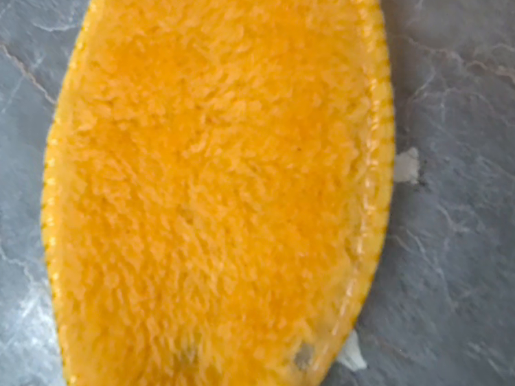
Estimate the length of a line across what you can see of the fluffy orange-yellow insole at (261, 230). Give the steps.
True size ~ 7.8 cm
Edges: (42, 214), (383, 240)
Size in pixels = sqrt((383 - 42)**2 + (240 - 214)**2) = 342 px
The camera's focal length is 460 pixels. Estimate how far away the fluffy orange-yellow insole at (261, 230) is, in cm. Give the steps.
Depth = focal length * true size / size in pixels = 460 * 7.8 / 342 = 10.5 cm
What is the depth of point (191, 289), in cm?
10.3
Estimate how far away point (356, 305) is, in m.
0.100
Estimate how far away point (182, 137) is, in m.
0.112
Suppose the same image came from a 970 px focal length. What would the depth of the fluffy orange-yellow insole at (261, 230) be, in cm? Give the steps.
Depth = focal length * true size / size in pixels = 970 * 7.8 / 342 = 22.1 cm
